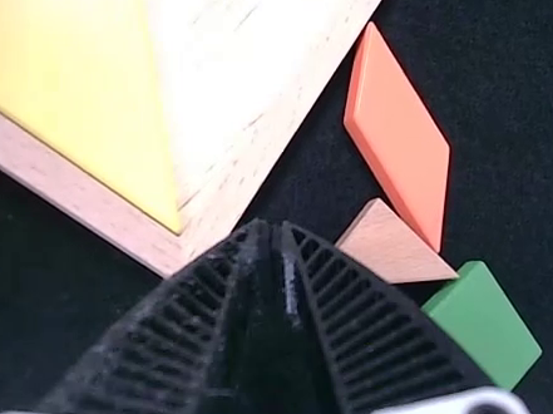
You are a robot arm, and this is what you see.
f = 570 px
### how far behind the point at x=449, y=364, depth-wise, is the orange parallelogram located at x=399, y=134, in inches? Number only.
3.4

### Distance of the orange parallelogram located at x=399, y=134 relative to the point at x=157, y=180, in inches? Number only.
3.0

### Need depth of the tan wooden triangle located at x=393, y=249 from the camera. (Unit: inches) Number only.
6.4

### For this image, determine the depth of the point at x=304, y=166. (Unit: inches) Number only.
6.7

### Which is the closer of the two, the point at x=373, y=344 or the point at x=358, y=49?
point at x=373, y=344

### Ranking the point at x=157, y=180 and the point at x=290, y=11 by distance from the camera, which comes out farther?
point at x=290, y=11

